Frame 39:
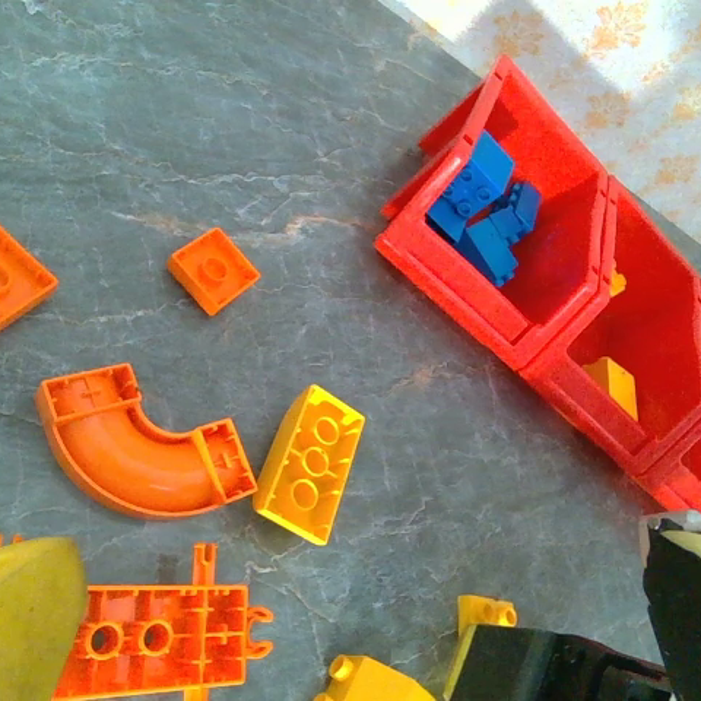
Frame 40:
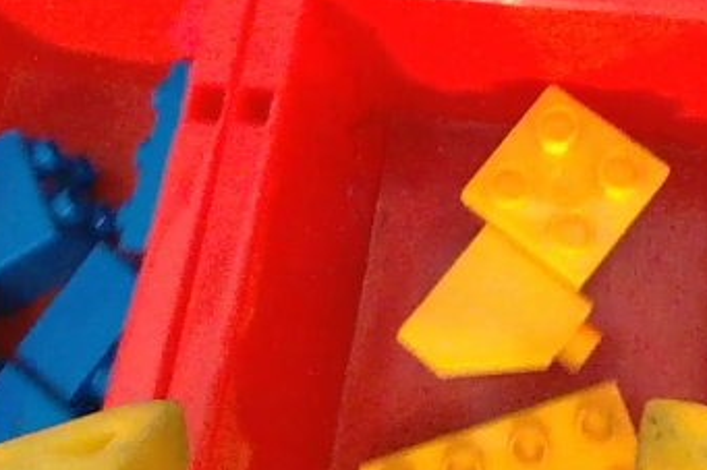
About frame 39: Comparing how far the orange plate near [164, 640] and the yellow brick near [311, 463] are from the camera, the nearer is the orange plate.
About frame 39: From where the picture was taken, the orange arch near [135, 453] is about 21.5cm away.
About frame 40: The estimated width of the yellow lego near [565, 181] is 3.1cm.
